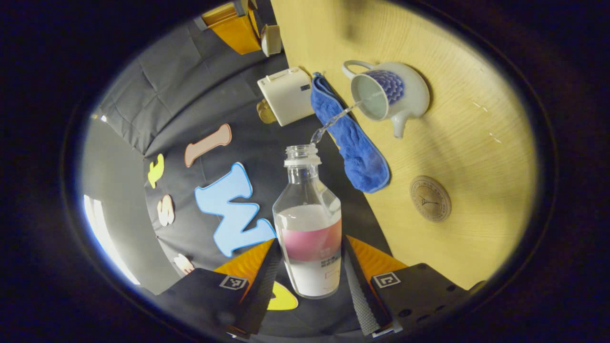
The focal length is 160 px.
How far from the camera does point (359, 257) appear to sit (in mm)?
93

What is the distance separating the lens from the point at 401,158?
23.2 cm

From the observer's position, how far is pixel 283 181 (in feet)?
1.827

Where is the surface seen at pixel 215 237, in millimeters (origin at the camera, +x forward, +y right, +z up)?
(536, -405, -322)

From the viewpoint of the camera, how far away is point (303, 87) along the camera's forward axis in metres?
0.410

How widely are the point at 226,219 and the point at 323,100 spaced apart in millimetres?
610

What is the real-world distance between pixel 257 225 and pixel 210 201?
0.255m

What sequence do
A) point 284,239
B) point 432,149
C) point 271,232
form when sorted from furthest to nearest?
point 271,232
point 432,149
point 284,239

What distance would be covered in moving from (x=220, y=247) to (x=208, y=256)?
0.418 ft

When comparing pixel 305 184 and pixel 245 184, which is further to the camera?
pixel 245 184

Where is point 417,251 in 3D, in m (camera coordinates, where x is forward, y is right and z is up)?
(0.280, 0.305, -0.245)

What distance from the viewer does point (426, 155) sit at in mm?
168

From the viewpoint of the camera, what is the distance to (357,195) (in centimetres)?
52.9

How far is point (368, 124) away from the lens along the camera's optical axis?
284mm

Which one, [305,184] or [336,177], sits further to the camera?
[336,177]

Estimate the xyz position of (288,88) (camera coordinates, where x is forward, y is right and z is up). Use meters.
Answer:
(0.392, -0.056, 0.291)

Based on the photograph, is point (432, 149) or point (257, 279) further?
point (432, 149)

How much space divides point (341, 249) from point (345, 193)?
0.424 meters

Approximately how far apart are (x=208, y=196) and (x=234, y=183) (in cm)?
16.4

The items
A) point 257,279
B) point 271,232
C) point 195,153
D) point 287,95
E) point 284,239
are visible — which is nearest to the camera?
point 257,279

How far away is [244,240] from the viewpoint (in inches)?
20.62

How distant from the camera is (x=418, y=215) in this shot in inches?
9.54

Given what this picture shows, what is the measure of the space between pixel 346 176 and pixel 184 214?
80.9 cm
